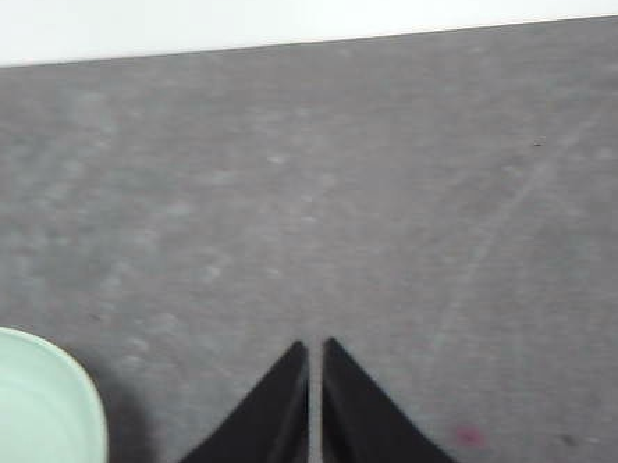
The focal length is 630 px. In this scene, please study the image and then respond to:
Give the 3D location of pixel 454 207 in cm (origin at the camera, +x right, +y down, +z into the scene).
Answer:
(9.0, -1.5, 38.9)

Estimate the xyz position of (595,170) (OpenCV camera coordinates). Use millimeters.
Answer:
(187, -40, 410)

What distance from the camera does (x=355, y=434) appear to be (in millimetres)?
86

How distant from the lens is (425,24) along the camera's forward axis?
2.171 feet

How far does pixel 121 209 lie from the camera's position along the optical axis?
42.6 centimetres

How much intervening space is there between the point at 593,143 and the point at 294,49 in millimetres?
348

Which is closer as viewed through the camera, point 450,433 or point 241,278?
point 450,433

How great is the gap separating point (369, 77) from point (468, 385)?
381 millimetres

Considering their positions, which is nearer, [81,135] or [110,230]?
[110,230]

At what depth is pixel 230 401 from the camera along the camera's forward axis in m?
0.279

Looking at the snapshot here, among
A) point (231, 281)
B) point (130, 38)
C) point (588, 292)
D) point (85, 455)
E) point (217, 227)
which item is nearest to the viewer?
point (85, 455)

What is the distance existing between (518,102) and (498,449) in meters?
0.339

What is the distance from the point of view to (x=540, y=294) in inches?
12.48

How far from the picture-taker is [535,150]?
441 mm

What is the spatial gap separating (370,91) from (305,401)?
48.4cm

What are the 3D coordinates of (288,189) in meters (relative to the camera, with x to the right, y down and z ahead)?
(-0.014, -0.029, 0.428)

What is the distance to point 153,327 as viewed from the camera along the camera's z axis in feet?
1.064

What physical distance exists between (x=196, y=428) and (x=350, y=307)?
9.7cm

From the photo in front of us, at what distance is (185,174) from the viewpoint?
1.506 feet

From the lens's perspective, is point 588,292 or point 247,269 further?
point 247,269

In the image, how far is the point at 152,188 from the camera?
445 millimetres

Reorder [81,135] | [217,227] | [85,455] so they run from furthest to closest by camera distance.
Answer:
[81,135] → [217,227] → [85,455]

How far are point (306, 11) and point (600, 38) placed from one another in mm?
297
